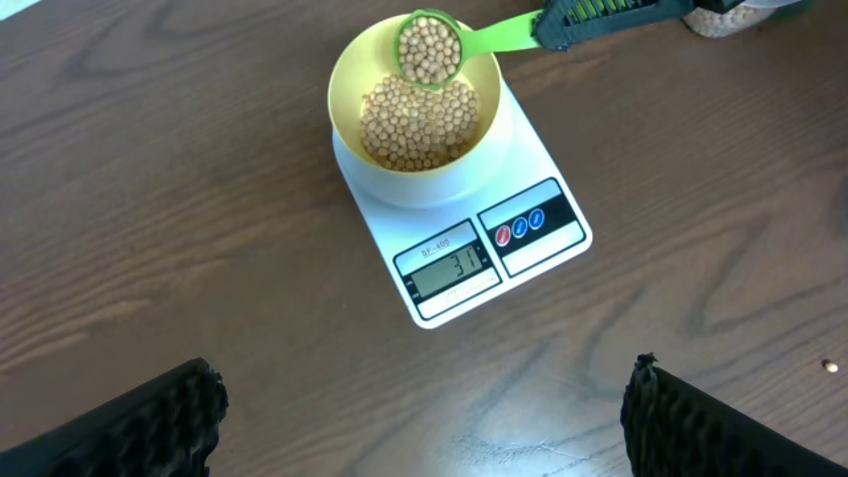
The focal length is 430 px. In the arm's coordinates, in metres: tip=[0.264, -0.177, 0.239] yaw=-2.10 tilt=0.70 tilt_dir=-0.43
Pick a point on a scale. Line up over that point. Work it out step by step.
Scale: pixel (464, 249)
Spot straight below the gripper: (450, 356)
Offset right in the picture ≈ 0.012 m
Offset up in the picture ≈ 0.080 m
Picture right, in the arm's axes = (cos(yaw), sin(yaw)) = (cos(-2.10), sin(-2.10)) = (-0.505, -0.863)
Picture up, in the arm's axes = (-sin(yaw), cos(yaw)) = (0.863, -0.505)
Move = offset right × picture right + offset up × picture up = 0.012 × (-0.505, -0.863) + 0.080 × (0.863, -0.505) = (0.063, -0.051) m
Target = tip + move = (0.264, -0.177) + (0.063, -0.051) = (0.327, -0.228) m
Length of the move = √(0.063² + (-0.051)²) = 0.081 m
Lined up before moving (within 0.02 m)? 0.081 ≥ 0.02, so no
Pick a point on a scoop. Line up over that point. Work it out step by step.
Scoop: pixel (505, 37)
Spot straight below the gripper: (450, 356)
Offset right in the picture ≈ 0.036 m
Offset up in the picture ≈ 0.186 m
Picture right, in the arm's axes = (cos(yaw), sin(yaw)) = (cos(-2.10), sin(-2.10)) = (-0.505, -0.863)
Picture up, in the arm's axes = (-sin(yaw), cos(yaw)) = (0.863, -0.505)
Move = offset right × picture right + offset up × picture up = 0.036 × (-0.505, -0.863) + 0.186 × (0.863, -0.505) = (0.142, -0.125) m
Target = tip + move = (0.264, -0.177) + (0.142, -0.125) = (0.406, -0.302) m
Length of the move = √(0.142² + (-0.125)²) = 0.189 m
Lined up before moving (within 0.02 m)? 0.189 ≥ 0.02, so no
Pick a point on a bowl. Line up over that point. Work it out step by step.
Bowl: pixel (419, 190)
Spot straight below the gripper: (450, 356)
Offset right in the picture ≈ -0.020 m
Offset up in the picture ≈ 0.117 m
Picture right, in the arm's axes = (cos(yaw), sin(yaw)) = (cos(-2.10), sin(-2.10)) = (-0.505, -0.863)
Picture up, in the arm's axes = (-sin(yaw), cos(yaw)) = (0.863, -0.505)
Move = offset right × picture right + offset up × picture up = -0.020 × (-0.505, -0.863) + 0.117 × (0.863, -0.505) = (0.111, -0.042) m
Target = tip + move = (0.264, -0.177) + (0.111, -0.042) = (0.375, -0.219) m
Length of the move = √(0.111² + (-0.042)²) = 0.119 m
Lined up before moving (within 0.02 m)? 0.119 ≥ 0.02, so no
